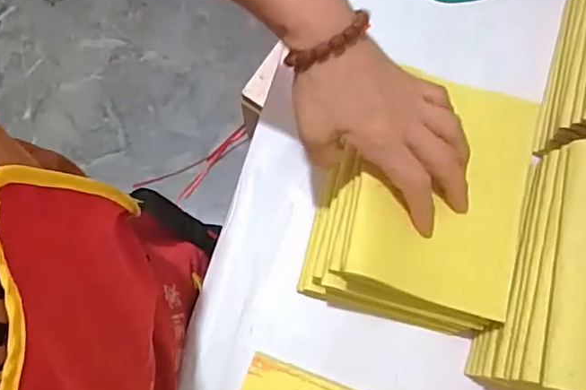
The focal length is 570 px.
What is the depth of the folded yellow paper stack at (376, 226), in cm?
40.3
